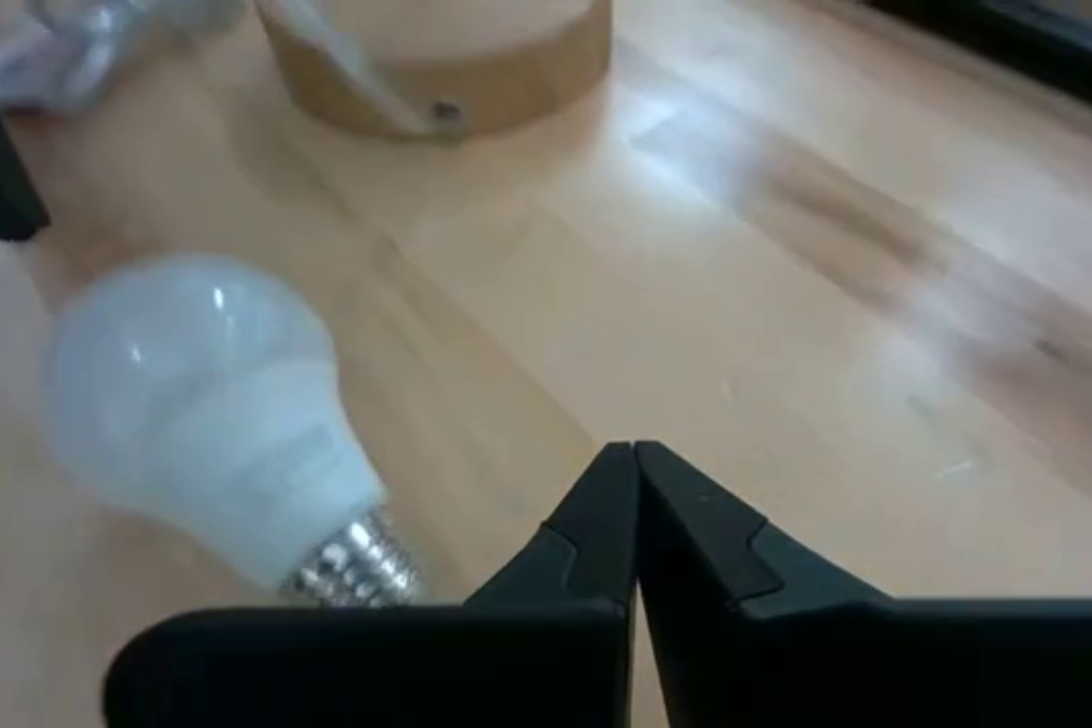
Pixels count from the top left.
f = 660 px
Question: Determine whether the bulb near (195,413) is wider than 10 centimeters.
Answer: No

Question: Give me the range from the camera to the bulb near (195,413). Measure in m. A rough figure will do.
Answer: 0.12 meters

